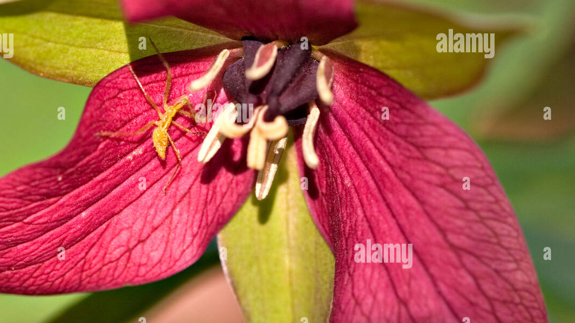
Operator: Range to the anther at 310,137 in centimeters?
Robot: 10.4 centimeters
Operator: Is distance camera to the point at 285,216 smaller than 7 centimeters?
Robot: no
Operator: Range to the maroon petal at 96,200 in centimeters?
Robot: 10.7 centimeters
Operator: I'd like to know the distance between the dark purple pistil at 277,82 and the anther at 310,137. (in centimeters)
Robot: 0.7 centimeters
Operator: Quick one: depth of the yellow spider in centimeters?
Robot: 10.7 centimeters
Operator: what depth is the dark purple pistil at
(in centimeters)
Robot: 10.2 centimeters
